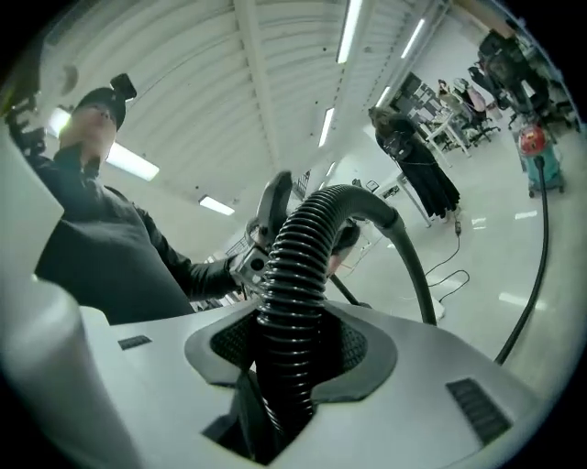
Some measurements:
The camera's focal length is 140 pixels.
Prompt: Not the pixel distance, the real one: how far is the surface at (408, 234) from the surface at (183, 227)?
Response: 13.6 feet.

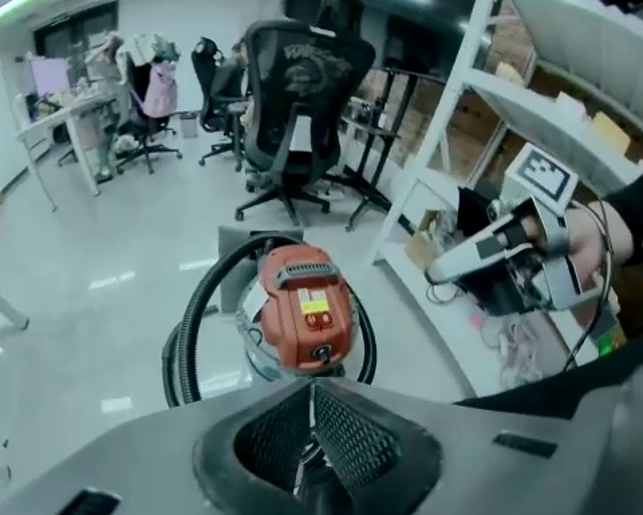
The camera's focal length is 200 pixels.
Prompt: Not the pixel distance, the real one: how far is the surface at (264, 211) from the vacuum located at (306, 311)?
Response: 3.6 feet.

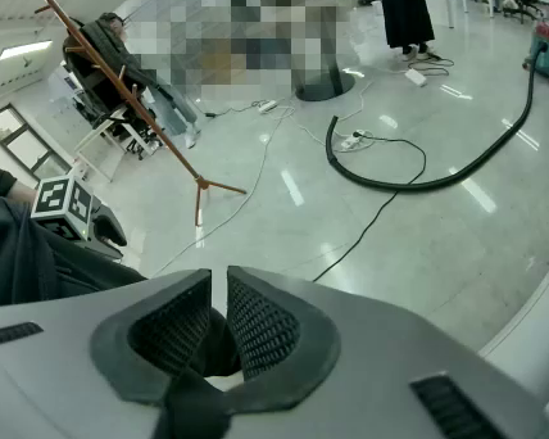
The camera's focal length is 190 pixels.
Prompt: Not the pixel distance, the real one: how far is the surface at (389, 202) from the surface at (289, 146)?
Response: 2.6 feet.

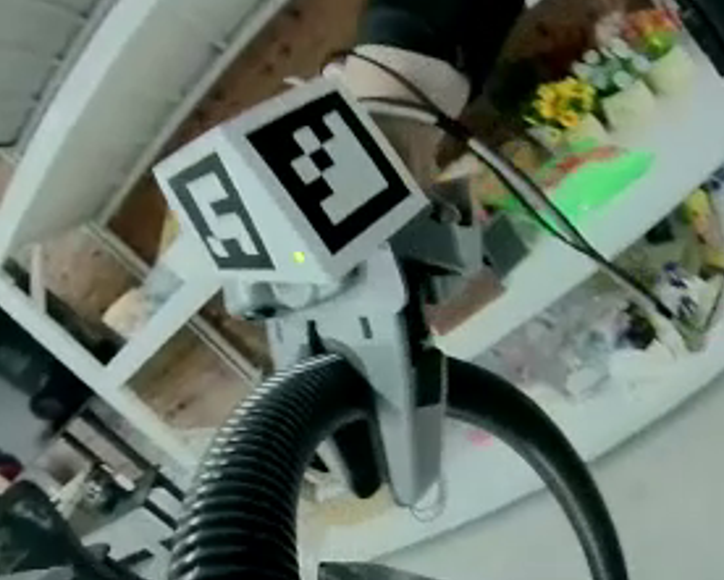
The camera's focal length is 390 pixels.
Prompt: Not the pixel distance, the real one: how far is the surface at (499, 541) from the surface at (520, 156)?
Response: 3.2 feet.

